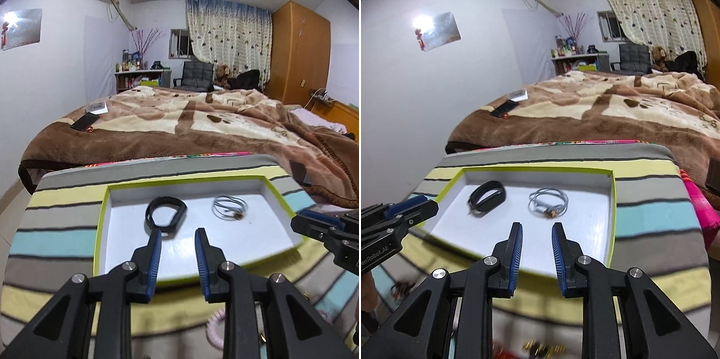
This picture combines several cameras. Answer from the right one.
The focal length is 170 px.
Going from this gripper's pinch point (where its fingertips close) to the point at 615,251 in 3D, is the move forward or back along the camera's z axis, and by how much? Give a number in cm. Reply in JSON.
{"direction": "forward", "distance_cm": 3.7}

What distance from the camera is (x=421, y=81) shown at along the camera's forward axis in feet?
3.308

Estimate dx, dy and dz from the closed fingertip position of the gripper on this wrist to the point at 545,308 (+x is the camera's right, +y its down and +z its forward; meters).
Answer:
(0.009, 0.087, 0.006)

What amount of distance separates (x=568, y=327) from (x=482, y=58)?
77.17 inches

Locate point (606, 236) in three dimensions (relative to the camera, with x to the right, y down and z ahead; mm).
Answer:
(78, 66, 182)

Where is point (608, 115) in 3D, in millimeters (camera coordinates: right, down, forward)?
(262, -247, 582)

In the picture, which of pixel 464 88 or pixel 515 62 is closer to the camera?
pixel 464 88

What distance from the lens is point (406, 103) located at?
0.977 metres

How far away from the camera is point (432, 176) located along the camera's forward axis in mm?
394

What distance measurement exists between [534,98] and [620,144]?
2.368 ft

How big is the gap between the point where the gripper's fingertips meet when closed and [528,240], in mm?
82

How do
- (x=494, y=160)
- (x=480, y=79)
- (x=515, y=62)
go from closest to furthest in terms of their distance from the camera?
(x=494, y=160) < (x=480, y=79) < (x=515, y=62)

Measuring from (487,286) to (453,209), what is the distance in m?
0.256

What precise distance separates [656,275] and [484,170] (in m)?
0.309

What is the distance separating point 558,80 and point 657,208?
3.950ft

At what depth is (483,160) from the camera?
1.258 ft

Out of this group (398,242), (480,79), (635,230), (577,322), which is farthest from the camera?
(480,79)

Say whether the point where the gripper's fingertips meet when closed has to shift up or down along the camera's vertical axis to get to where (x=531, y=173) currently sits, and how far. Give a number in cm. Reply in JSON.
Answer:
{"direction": "up", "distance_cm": 5.1}

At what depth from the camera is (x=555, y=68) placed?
218.5cm

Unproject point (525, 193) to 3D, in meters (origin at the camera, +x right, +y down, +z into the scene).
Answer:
(-0.024, 0.022, 0.267)

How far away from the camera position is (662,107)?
1.822 ft

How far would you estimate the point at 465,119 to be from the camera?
82.3cm

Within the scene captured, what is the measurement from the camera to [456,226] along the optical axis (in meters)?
0.243

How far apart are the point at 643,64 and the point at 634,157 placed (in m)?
2.225

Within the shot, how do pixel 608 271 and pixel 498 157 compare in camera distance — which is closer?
pixel 608 271

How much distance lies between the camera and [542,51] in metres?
1.886

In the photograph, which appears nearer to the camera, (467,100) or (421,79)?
(421,79)
